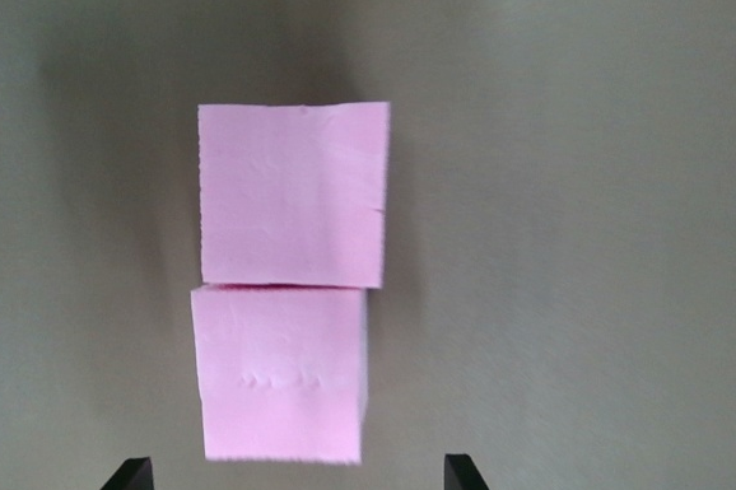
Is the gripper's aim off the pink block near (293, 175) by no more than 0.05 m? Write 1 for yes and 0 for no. 0
